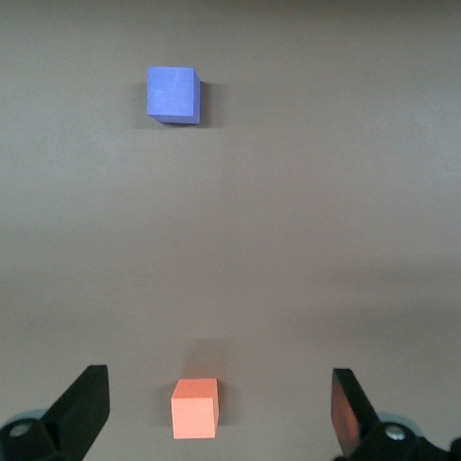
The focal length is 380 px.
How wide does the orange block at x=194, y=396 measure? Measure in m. 0.066 m.
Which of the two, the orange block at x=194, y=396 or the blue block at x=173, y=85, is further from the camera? The orange block.
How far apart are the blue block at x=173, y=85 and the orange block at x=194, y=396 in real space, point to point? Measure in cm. 42.7 cm.
